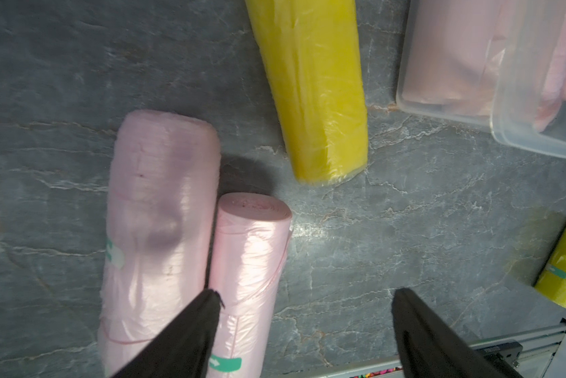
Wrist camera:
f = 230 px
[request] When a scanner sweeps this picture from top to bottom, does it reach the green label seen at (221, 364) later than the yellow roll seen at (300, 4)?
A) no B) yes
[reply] B) yes
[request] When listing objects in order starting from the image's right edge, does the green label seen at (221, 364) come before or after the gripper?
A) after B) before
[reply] A) after
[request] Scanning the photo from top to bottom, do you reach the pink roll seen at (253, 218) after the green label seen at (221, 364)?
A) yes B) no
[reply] B) no
